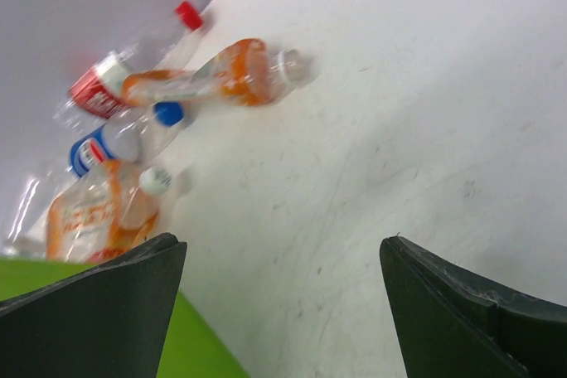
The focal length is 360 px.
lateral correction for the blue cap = 133 mm to the left
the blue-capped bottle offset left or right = 198 mm to the left
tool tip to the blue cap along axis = 257 mm
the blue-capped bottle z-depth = 426 mm
